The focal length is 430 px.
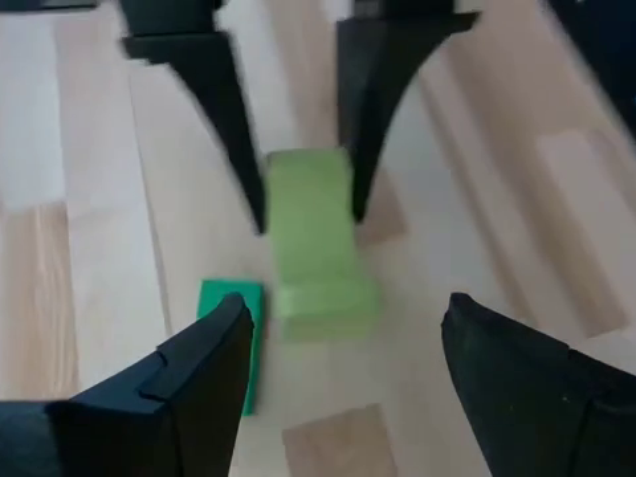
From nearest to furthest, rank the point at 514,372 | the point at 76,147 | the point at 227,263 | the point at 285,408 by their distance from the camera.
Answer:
the point at 514,372 → the point at 285,408 → the point at 227,263 → the point at 76,147

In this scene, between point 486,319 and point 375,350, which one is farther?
point 375,350

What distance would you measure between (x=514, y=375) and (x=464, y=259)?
153 mm

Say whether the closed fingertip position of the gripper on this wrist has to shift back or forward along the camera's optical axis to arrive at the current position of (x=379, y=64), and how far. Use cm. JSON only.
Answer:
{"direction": "forward", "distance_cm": 2.6}

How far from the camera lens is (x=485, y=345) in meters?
0.084

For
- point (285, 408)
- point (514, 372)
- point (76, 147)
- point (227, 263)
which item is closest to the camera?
point (514, 372)

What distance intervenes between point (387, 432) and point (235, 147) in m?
0.140

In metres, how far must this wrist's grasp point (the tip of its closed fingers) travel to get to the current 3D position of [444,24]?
0.097

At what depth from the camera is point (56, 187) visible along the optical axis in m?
0.236

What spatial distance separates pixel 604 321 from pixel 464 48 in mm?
178

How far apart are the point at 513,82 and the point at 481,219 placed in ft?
0.314

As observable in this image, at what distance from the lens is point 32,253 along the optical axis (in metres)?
0.221

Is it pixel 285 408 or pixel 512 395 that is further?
pixel 285 408

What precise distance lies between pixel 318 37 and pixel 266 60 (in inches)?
1.47

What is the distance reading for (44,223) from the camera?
228 millimetres

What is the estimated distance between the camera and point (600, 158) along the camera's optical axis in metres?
0.244

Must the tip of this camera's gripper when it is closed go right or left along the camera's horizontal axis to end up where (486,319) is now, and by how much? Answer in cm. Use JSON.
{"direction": "right", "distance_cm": 2.8}

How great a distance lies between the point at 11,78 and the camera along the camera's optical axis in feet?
0.863

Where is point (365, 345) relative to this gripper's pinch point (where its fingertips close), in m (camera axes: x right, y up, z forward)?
(0.015, -0.031, 0.096)

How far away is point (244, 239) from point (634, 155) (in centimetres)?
22.3

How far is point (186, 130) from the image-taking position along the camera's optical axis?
250 millimetres

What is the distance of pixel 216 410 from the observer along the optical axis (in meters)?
0.076

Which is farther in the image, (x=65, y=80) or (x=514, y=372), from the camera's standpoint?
(x=65, y=80)

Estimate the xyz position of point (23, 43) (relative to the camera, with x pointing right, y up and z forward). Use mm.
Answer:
(-193, 128, 274)

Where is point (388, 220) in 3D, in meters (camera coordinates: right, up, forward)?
(0.037, 0.009, 0.230)

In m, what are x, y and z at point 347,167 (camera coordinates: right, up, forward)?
(0.011, 0.026, 0.158)

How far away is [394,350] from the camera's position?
8.08 inches
